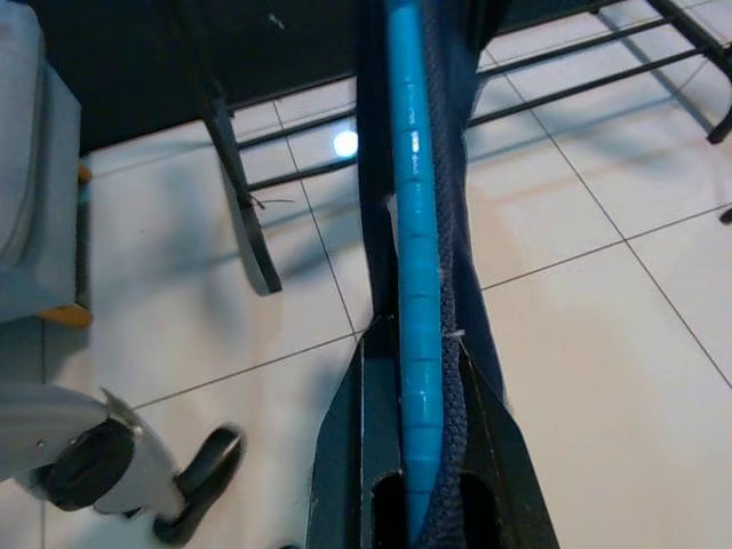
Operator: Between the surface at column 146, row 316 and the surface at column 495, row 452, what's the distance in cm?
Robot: 91.0 cm
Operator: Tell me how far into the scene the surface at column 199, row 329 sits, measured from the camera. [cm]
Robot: 84.3 cm
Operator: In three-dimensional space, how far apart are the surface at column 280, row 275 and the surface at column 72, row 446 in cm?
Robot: 53.5 cm
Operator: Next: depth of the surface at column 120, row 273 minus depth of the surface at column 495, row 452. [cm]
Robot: 84.7 cm
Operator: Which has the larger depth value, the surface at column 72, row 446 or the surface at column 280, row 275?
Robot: the surface at column 280, row 275
